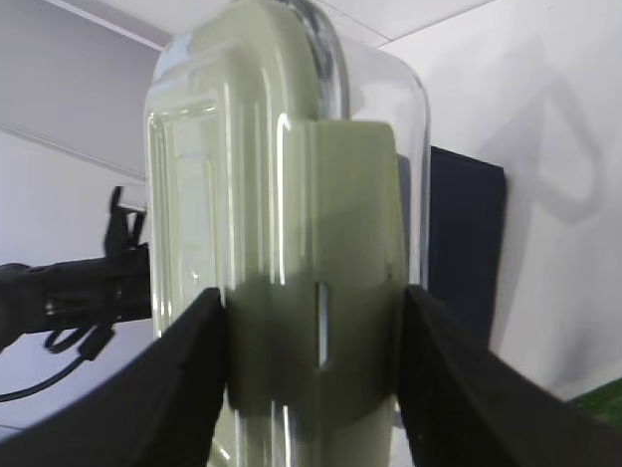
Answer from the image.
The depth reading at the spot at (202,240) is 12.6 cm.
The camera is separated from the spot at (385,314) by 10.2 cm.
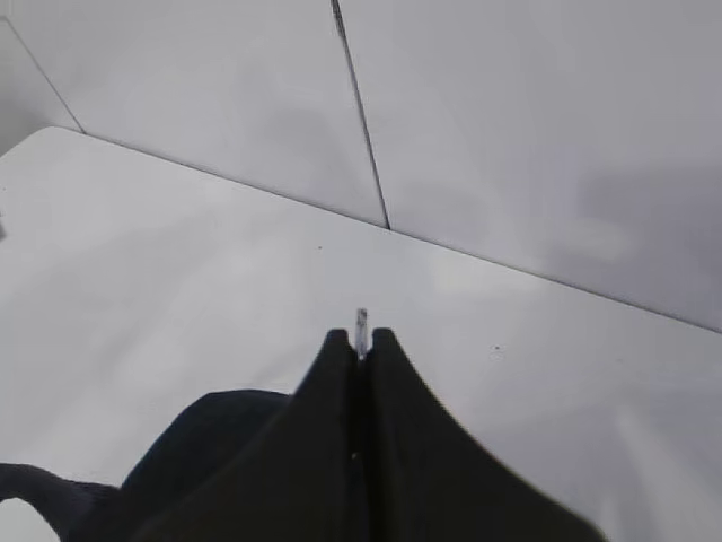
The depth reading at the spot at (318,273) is 45.9 cm.
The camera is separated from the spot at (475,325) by 40.0 cm.
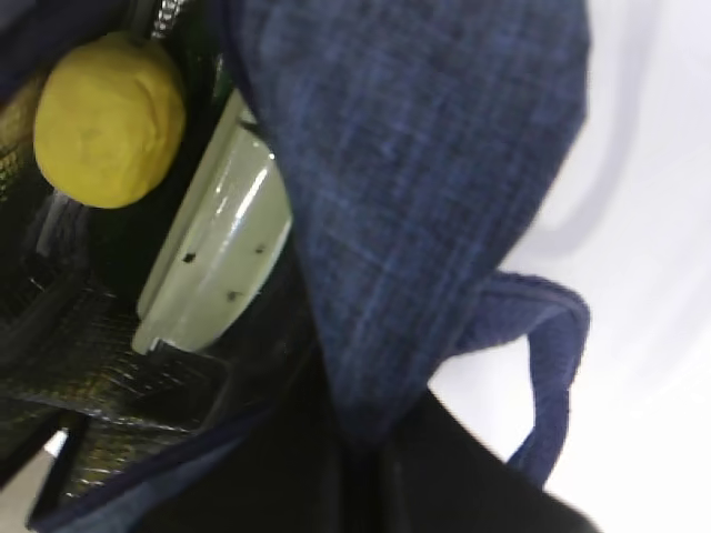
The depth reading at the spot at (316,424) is 7.9 cm.
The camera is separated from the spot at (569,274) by 26.1 cm.
